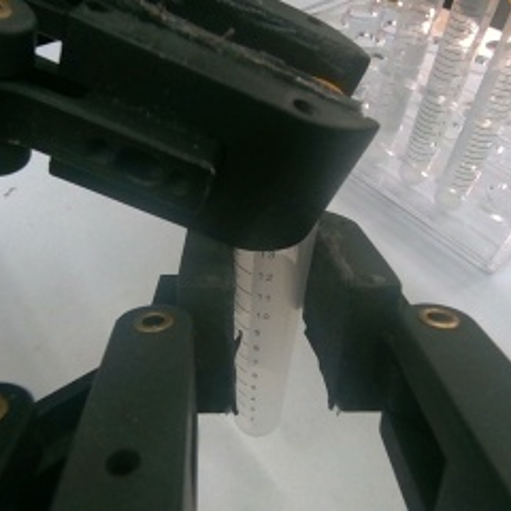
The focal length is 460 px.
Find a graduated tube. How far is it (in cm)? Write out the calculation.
Location: (463, 37)
Edges: (425, 82), (459, 94)
Apparent size = sqrt((459 - 425)**2 + (94 - 82)**2) = 36 px
Physical size ~ 1.6 cm
Depth = focal length * physical size / apparent size = 460 * 1.6 / 36 = 20.4 cm
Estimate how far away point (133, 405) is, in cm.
5.5
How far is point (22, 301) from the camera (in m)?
0.212
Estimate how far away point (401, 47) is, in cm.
21.7
